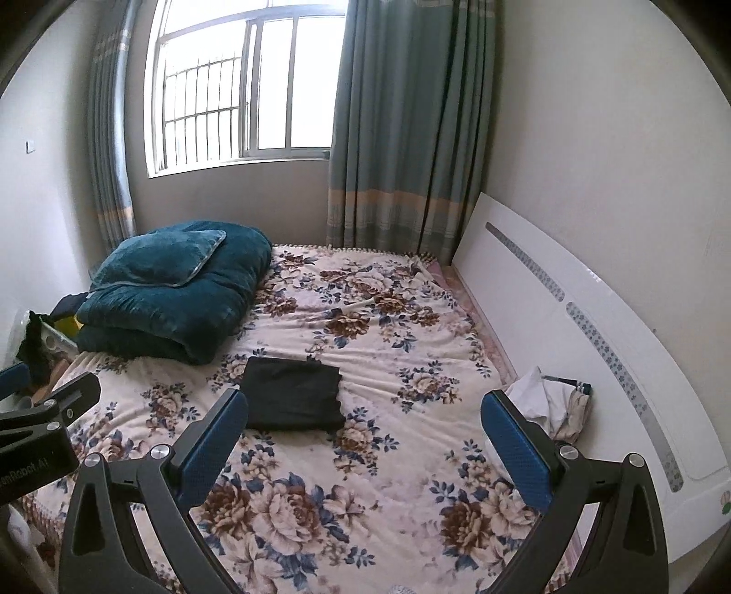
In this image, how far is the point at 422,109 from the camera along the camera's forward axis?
1.17 metres

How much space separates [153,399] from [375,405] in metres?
0.69

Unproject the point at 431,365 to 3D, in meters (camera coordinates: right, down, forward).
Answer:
(0.226, 0.181, 0.883)

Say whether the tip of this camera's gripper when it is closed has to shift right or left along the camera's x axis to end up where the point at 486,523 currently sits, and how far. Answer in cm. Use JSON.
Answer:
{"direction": "right", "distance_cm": 29.7}

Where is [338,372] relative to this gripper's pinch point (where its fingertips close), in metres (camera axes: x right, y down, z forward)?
(-0.072, 0.151, 0.701)

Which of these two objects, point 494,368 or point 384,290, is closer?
point 494,368

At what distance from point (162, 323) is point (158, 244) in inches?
17.47

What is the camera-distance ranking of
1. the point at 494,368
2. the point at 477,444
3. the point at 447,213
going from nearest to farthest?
the point at 477,444, the point at 494,368, the point at 447,213

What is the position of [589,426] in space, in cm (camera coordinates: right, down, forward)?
(61.1, 31.4, 52.2)

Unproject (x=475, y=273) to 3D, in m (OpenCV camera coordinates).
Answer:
(0.558, -0.181, 1.301)

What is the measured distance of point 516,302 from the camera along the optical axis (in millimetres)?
966

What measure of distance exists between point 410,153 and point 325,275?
80.8 centimetres

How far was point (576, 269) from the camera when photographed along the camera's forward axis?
68.7 cm

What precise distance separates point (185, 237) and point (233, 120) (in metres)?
1.02

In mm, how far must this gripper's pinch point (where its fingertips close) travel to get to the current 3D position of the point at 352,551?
565

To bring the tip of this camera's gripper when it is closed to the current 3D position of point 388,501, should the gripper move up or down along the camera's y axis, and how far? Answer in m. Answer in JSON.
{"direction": "down", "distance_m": 0.407}

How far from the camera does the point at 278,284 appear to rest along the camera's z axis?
1.16 metres

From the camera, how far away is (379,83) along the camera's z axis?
108.8cm

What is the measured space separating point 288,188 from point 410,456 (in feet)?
4.77

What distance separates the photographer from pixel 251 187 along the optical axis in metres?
1.45

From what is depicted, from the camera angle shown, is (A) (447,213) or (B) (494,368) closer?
(B) (494,368)

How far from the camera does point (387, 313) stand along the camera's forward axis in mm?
1071

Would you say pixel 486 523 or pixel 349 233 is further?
pixel 349 233

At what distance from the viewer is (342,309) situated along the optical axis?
1.06 meters

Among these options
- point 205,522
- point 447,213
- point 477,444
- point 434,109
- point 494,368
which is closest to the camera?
point 205,522

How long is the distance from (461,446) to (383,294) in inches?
27.12

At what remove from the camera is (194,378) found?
2.465 feet
